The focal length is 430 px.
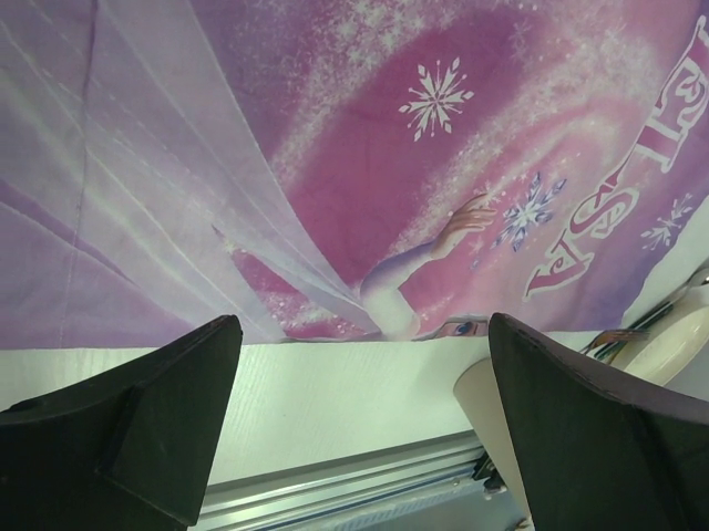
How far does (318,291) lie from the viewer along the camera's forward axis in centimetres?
27.3

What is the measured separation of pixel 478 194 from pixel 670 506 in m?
0.237

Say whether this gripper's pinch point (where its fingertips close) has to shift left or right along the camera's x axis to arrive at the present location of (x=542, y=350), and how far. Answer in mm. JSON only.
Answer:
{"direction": "right", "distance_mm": 44}

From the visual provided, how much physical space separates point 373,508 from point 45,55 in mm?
531

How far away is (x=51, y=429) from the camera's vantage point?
0.200 feet

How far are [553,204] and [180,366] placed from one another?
303 mm

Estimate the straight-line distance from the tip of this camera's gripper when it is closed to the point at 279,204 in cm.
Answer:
10.5

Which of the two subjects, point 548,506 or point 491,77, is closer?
point 548,506

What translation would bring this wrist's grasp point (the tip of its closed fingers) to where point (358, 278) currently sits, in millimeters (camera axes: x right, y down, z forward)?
(-2, -11, 132)

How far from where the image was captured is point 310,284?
26.7cm

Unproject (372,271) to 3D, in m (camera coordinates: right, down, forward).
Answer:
(0.008, 0.003, 0.284)

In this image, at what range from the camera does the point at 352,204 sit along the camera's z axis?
0.818ft

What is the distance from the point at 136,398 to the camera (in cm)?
8.3

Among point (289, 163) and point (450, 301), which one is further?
point (450, 301)

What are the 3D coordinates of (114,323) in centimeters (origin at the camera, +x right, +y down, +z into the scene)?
(-12.9, 3.0, 22.6)

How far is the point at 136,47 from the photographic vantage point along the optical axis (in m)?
0.164

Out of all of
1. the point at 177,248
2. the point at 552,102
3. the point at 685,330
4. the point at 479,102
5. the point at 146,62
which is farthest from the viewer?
the point at 685,330

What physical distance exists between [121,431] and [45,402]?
14 millimetres

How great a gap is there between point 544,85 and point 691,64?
14.5 cm

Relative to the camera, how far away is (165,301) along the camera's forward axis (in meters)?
0.232

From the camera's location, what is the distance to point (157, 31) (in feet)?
0.539

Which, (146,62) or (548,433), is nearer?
(548,433)

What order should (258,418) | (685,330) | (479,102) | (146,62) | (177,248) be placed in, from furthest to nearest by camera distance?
(685,330) > (258,418) > (479,102) > (177,248) > (146,62)

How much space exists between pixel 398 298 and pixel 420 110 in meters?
0.131

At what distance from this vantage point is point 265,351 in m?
0.293

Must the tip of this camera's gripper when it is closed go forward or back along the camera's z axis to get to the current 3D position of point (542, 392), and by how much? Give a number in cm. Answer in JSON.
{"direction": "back", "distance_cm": 4.6}

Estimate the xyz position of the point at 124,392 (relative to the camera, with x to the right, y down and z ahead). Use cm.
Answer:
(-4.5, 2.4, 8.1)
